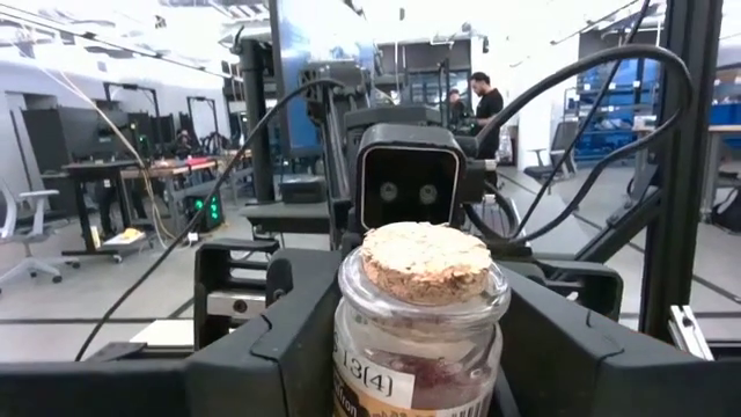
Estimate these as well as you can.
Prompt: Tell me the gap between the fingertips and the jar. Use cm. Answer in JSON.
Response: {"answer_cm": 3.5}

